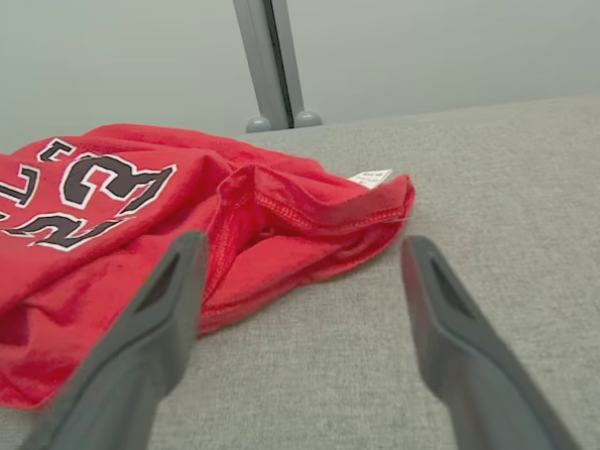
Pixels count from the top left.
Input: Work out how far the spot at pixel [233, 11] is from the camera's viewpoint. A rough figure will do.
Output: 615 mm or so.
Input: Work out how far the spot at pixel [139, 315] is from the camera's viewpoint. A rough figure will do.
Output: 85 mm or so.
Input: Work out how far the spot at pixel [40, 370] is from the camera's viewpoint. A rough figure will do.
Output: 196 mm or so.
